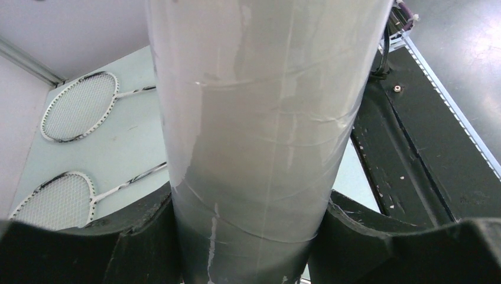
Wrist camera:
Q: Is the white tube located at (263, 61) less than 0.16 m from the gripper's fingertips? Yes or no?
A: yes
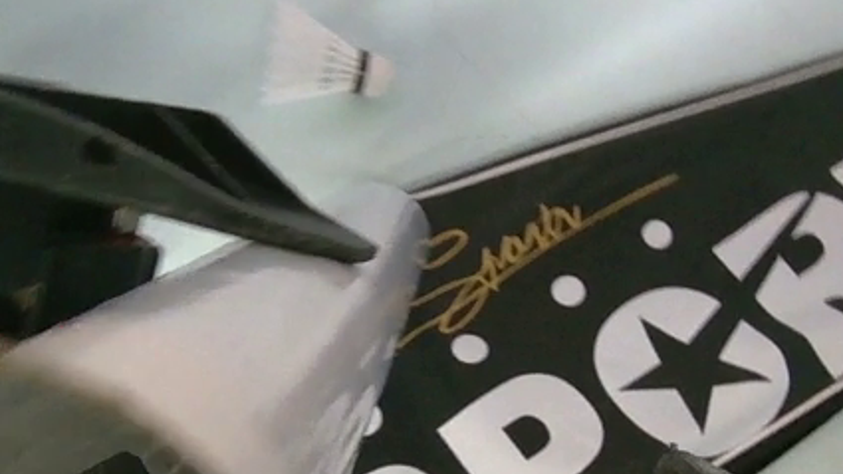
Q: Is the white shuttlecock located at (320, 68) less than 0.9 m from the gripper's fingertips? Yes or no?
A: yes
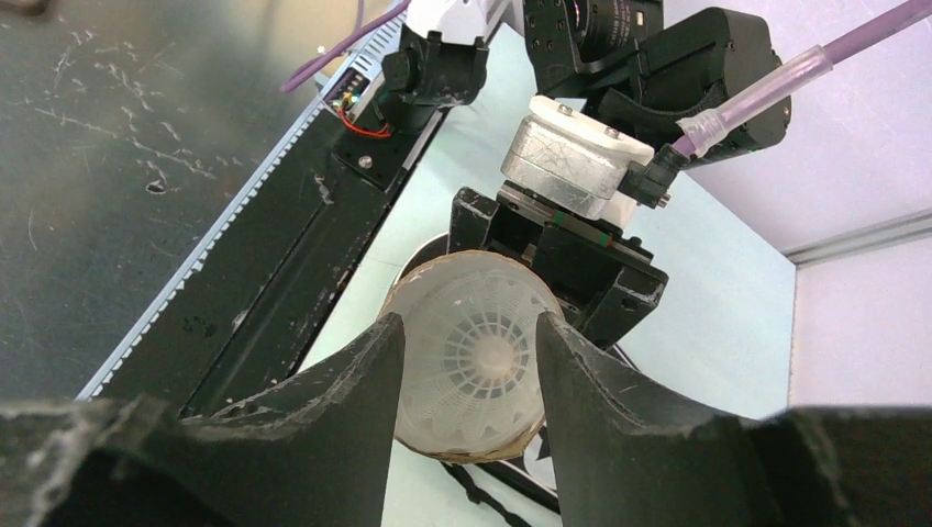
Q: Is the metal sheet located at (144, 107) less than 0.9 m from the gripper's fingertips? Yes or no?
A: yes
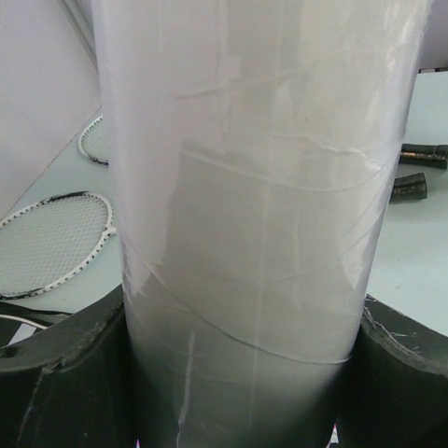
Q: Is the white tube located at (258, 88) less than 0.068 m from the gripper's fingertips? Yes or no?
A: no
